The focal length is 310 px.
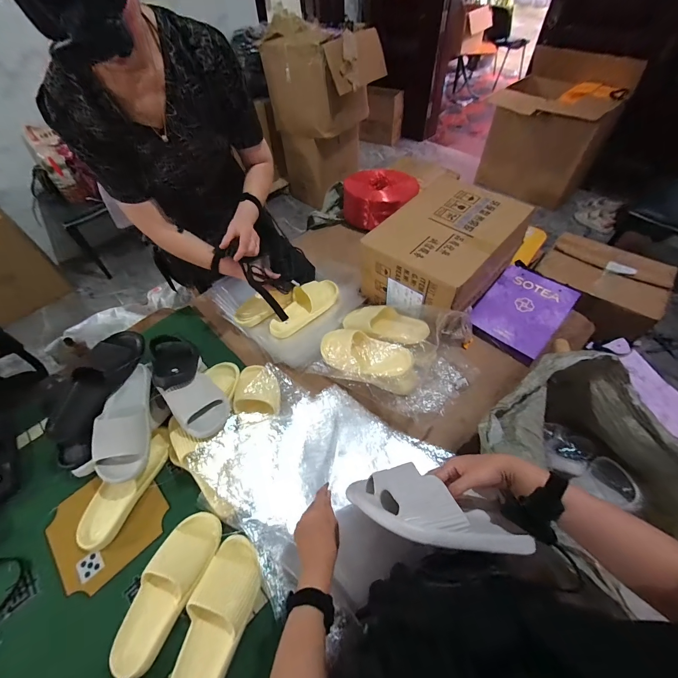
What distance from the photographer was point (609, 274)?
1179mm

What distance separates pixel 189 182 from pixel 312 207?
1.530 metres

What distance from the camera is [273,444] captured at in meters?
0.696

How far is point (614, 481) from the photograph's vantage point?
673 mm

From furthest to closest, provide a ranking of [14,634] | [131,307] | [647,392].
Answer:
[131,307], [647,392], [14,634]

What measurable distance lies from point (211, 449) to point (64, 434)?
1.009ft

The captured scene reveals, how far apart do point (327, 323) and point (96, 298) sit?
1.676m

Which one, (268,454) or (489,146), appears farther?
(489,146)

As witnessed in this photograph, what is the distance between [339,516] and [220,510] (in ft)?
0.777

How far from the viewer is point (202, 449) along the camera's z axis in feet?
2.117

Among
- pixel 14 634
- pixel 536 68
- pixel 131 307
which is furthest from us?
pixel 536 68

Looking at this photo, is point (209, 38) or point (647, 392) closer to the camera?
point (209, 38)

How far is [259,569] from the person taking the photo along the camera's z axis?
22.88 inches

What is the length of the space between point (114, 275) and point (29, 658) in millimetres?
1872

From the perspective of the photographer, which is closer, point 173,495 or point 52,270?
point 173,495

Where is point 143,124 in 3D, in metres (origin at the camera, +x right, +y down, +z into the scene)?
(-0.401, -0.440, 0.645)

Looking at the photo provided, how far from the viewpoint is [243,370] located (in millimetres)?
822

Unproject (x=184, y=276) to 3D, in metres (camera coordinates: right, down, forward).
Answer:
(-0.515, -0.209, 1.050)

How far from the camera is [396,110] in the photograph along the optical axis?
2329mm

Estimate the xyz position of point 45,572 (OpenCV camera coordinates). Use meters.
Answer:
(-0.573, 0.455, 0.614)

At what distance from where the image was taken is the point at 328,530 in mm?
503

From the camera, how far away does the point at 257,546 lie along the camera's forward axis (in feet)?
1.948

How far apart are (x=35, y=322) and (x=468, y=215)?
222.8 cm
